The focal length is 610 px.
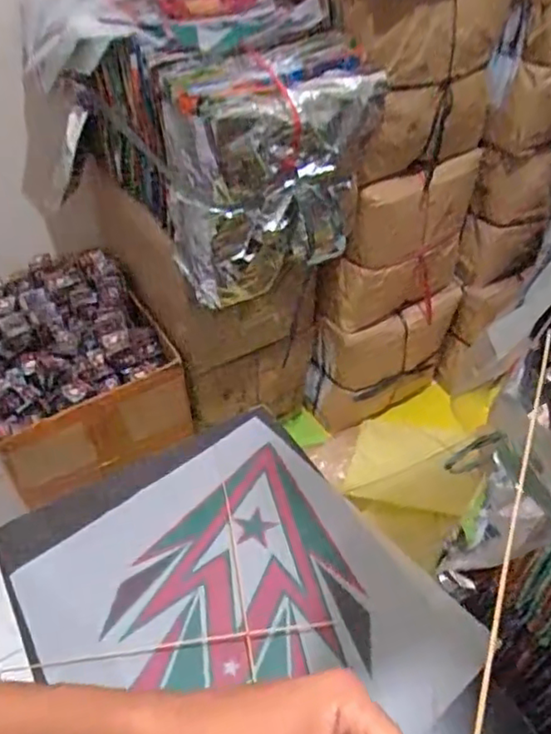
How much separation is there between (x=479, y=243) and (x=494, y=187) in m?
0.16

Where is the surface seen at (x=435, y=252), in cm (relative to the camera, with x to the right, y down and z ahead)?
(40.3, -29.0, 153.1)

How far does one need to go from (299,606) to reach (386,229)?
0.94 metres

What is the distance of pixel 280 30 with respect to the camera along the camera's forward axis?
3.684ft

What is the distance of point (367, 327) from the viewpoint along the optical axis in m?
1.57

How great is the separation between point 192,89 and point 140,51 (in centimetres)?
14.7

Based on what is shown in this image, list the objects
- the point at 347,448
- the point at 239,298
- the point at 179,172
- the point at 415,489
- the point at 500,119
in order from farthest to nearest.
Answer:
the point at 347,448 → the point at 415,489 → the point at 500,119 → the point at 239,298 → the point at 179,172

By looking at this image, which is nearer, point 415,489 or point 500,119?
point 500,119

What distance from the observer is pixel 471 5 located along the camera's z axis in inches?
45.85

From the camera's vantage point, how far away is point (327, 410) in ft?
6.00

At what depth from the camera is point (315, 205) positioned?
1.17 m

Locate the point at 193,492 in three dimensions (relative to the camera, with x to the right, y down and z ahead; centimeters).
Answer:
(-10.9, 16.7, 81.0)

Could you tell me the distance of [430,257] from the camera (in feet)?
5.04

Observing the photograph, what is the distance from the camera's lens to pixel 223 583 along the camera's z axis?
0.71 metres

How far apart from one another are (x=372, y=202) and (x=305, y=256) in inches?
7.65

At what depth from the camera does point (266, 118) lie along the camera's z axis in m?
0.99

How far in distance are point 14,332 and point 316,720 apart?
138.0 cm

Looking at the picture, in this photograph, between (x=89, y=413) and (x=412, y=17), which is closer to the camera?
(x=412, y=17)

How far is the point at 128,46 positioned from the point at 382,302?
0.83 meters

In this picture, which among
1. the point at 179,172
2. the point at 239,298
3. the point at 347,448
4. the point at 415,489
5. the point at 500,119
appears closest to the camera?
the point at 179,172

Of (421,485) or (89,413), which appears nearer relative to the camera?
(89,413)

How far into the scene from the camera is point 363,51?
41.95 inches

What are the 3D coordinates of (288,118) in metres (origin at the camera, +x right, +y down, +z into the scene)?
(0.022, -0.416, 1.010)
